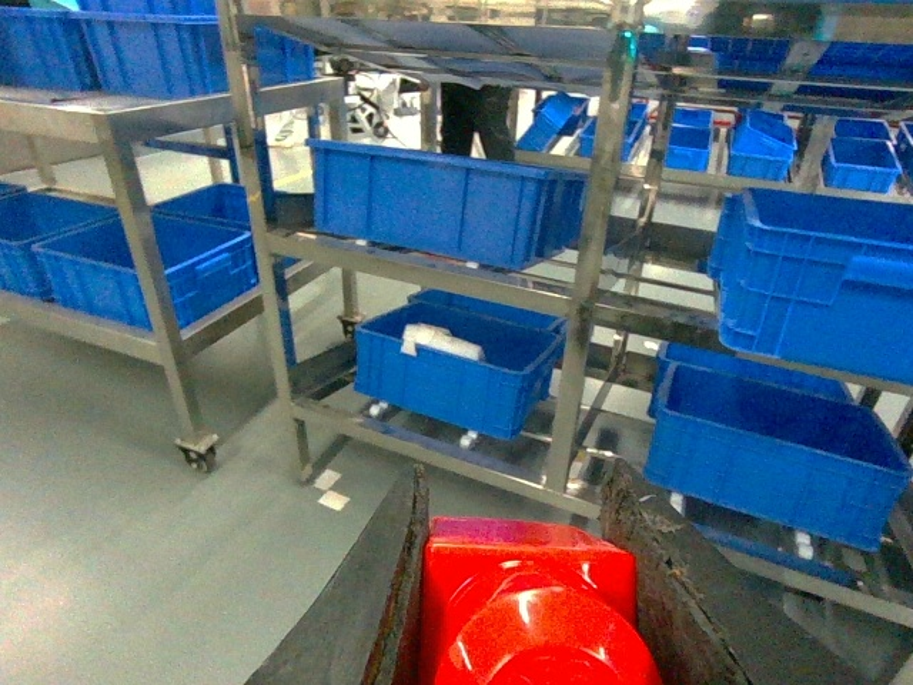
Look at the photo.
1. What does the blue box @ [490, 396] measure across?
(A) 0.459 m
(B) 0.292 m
(A) 0.459 m
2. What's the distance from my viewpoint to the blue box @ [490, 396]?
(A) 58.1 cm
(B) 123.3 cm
(B) 123.3 cm
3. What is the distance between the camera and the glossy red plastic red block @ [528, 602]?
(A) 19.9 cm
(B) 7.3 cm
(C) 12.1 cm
(B) 7.3 cm
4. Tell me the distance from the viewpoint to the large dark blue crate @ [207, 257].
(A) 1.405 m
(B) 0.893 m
(A) 1.405 m
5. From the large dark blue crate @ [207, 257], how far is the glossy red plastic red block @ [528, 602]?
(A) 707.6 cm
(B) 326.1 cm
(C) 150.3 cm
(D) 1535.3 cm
(C) 150.3 cm
